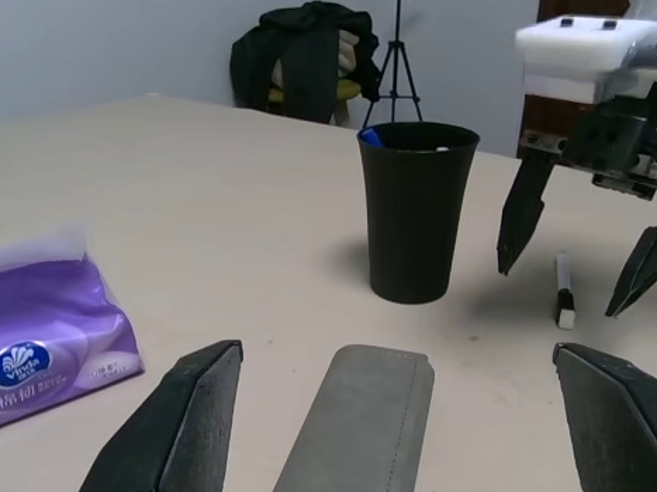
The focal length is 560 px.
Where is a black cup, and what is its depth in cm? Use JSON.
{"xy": [418, 162], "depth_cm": 33.9}
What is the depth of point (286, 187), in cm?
62.2
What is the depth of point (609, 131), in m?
0.275
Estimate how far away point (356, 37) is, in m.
1.712
